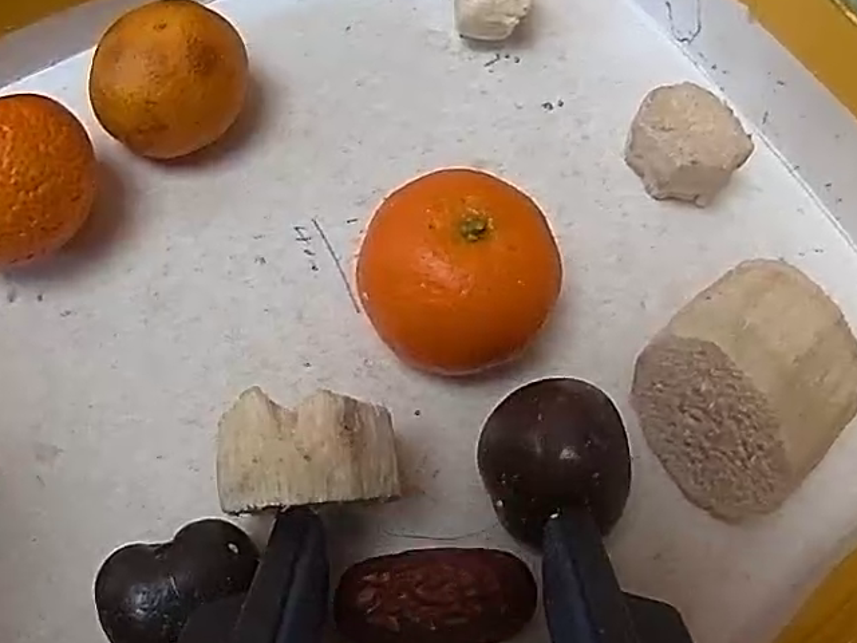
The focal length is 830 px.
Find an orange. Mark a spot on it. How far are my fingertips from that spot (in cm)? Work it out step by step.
Where the fingertips would meet: at (435, 546), depth ≈ 12.9 cm
Orange: at (461, 263), depth ≈ 13.2 cm
Forward = object depth − fingertip depth = 13.2 − 12.9 = 0.3 cm
Right of the fingertips ≈ 0.4 cm
Down from the fingertips ≈ -4.6 cm
Distance = √(forward² + right² + down²) = √(0.3² + 0.4² + (-4.6)²) = 4.6 cm
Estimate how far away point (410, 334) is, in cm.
13.8
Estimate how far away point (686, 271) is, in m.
0.167
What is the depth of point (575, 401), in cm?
12.8
